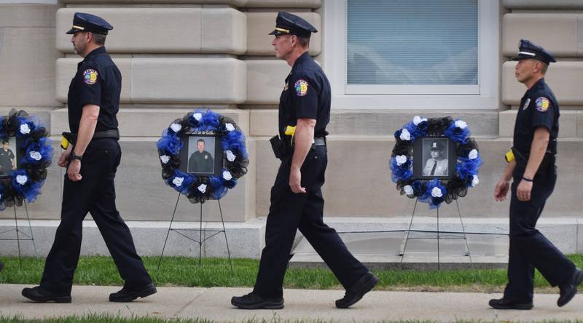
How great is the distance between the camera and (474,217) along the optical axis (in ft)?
72.5

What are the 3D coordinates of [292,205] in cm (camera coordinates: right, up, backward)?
(1, -32, -1459)

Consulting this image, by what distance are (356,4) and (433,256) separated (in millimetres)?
5196

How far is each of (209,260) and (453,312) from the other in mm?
5662

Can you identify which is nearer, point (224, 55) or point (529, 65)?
point (529, 65)

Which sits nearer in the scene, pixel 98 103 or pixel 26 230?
pixel 98 103

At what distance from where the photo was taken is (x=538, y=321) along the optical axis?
544 inches

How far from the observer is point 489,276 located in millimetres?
17469

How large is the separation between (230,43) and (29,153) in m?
3.25

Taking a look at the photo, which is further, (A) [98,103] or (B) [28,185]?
(B) [28,185]

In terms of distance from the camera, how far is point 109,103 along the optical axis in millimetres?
15250

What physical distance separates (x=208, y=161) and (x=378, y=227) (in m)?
3.61

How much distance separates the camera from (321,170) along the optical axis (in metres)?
14.7

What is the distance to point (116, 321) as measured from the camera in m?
13.4

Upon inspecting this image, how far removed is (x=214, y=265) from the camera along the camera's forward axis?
19234 millimetres

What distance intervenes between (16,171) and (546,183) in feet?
20.9

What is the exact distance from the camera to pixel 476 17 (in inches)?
912

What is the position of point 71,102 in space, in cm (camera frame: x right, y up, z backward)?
(-168, 45, -1515)

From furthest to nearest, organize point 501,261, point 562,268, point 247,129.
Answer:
point 247,129 → point 501,261 → point 562,268

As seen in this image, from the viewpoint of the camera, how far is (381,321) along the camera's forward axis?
45.3 feet

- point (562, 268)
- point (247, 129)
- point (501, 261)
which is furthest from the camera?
point (247, 129)

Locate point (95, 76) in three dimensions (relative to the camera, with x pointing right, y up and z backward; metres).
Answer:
(-1.48, 0.64, -14.92)

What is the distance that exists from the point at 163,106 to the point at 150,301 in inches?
242
